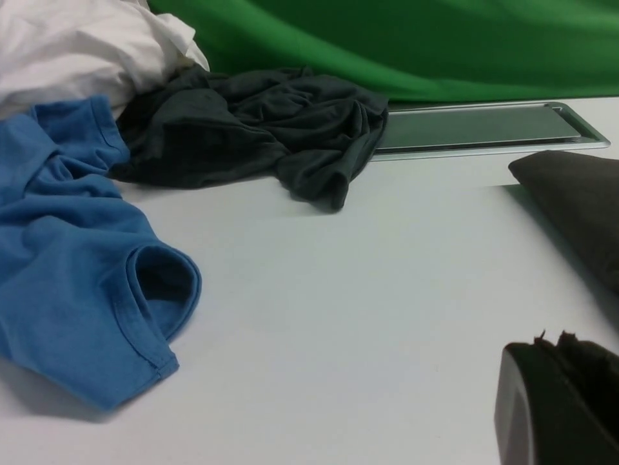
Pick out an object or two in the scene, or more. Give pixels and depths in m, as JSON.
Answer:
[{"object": "puffy white cloth", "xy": [37, 59], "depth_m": 0.505}, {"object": "wrinkled charcoal-grey garment", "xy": [256, 129], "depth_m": 0.527}, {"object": "crumpled blue shirt", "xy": [57, 258], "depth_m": 0.343}]

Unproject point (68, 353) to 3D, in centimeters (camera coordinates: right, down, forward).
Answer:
(-12.7, 6.4, 31.1)

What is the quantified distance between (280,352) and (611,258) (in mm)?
215

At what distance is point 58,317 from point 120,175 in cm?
23.9

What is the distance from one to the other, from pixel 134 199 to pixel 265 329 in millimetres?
218

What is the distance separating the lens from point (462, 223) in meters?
0.454

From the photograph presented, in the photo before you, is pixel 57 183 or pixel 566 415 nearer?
pixel 566 415

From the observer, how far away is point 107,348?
32.0 centimetres

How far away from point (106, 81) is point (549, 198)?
387 millimetres

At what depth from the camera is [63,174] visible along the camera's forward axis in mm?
461

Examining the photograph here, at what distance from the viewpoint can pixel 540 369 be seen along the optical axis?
3.91 inches

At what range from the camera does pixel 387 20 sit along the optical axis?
1.977 ft

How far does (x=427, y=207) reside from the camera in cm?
47.7

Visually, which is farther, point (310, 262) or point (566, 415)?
point (310, 262)

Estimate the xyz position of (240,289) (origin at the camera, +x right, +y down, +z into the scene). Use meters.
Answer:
(-0.047, 0.039, 0.398)

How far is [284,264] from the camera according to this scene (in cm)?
42.1

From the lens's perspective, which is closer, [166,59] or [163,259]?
[163,259]

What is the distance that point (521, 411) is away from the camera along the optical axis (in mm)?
97
